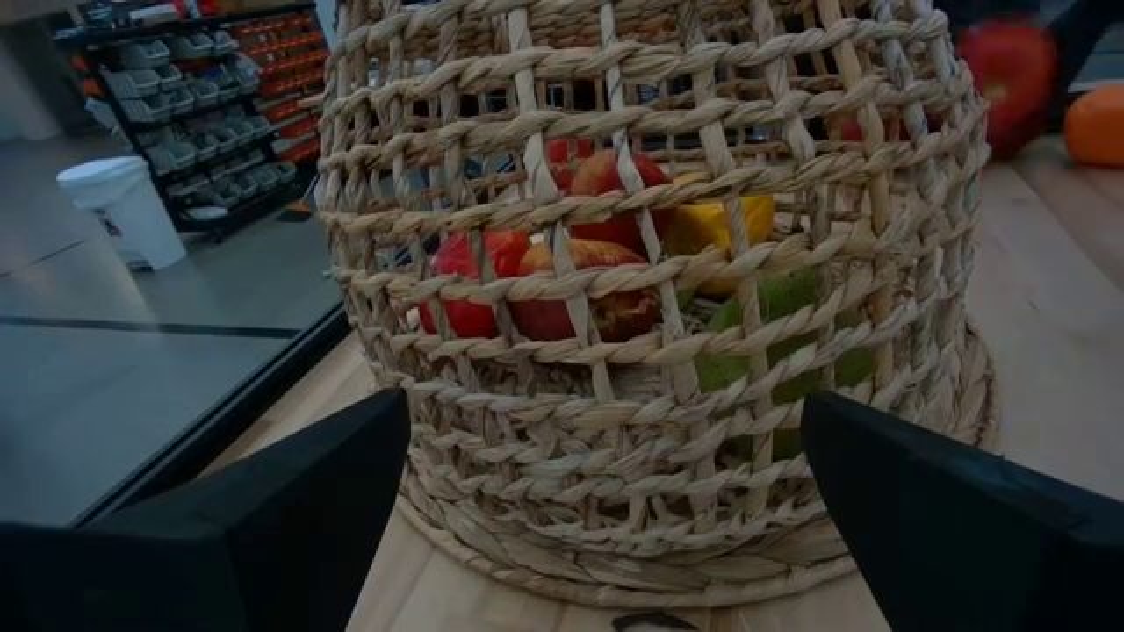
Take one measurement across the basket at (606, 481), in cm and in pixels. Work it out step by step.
Real size ≈ 25.0 cm
Opposite edges: (346, 304), (963, 304)
Size in pixels = 963 − 346 = 617 px
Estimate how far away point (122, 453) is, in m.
2.087
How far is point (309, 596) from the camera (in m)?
0.072
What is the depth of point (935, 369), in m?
0.223
